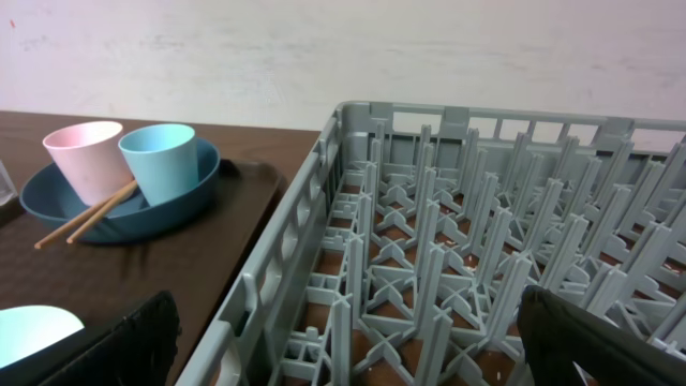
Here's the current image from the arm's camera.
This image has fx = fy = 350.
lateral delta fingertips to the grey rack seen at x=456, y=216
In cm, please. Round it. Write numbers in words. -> thirteen centimetres to the right
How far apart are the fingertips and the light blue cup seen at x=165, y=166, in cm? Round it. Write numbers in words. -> thirty-two centimetres
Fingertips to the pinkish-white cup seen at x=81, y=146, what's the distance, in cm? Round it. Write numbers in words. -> thirty-eight centimetres
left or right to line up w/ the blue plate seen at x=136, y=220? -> left
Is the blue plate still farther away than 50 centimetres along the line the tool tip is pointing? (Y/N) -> N
